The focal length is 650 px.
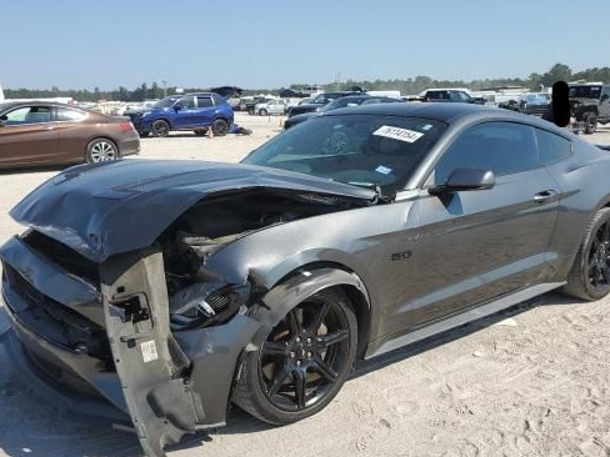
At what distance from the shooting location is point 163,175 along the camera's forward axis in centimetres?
346

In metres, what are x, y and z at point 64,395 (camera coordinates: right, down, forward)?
(-1.15, 0.80, 3.07)

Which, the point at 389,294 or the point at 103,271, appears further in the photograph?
the point at 389,294

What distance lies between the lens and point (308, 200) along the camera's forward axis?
11.4ft

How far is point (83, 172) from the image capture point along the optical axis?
12.6ft

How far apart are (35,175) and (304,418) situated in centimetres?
1068

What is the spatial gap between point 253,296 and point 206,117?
23.0 m

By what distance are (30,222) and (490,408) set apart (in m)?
2.65

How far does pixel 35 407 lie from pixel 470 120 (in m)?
3.13

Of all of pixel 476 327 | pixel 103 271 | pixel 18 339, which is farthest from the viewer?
pixel 476 327

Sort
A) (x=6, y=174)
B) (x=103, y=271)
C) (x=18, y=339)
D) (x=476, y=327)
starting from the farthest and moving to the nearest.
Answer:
(x=6, y=174), (x=476, y=327), (x=18, y=339), (x=103, y=271)

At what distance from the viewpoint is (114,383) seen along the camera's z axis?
275 centimetres

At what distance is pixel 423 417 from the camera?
3.41 metres

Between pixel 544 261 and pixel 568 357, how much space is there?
0.76 m

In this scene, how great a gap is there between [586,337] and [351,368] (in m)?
1.97

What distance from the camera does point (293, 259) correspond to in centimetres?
315

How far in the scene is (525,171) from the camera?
14.9 ft

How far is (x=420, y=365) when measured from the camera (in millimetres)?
4037

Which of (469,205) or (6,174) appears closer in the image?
(469,205)

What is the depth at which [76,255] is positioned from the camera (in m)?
3.40

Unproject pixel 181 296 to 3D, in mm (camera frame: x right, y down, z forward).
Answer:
(-582, 322, 3045)

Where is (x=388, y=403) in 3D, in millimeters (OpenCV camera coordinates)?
(461, 974, 3547)

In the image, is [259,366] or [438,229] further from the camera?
[438,229]
